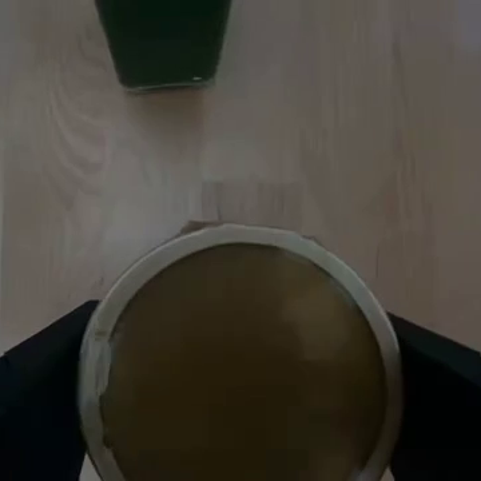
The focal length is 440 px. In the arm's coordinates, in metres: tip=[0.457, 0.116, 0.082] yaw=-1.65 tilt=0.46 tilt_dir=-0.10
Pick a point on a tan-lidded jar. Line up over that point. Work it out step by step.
Tan-lidded jar: pixel (241, 354)
Going straight down, the gripper lands at: (226, 315)
Offset right in the image ≈ -0.001 m
Offset up in the image ≈ -0.005 m
Image right, in the arm's axes = (cos(yaw), sin(yaw)) = (cos(-1.65), sin(-1.65)) = (-0.079, -0.997)
Image up, in the arm's axes = (-sin(yaw), cos(yaw)) = (0.997, -0.079)
Move = offset right * image right + offset up * image up = -0.001 * (-0.079, -0.997) + (-0.005) * (0.997, -0.079) = (-0.005, 0.001) m
Goal = tip + move = (0.457, 0.116) + (-0.005, 0.001) = (0.452, 0.117) m
Distance to move = sqrt((-0.005)^2 + 0.001^2) = 0.005 m
Lined up to begin with (within 0.02 m)? 0.005 < 0.02, so yes
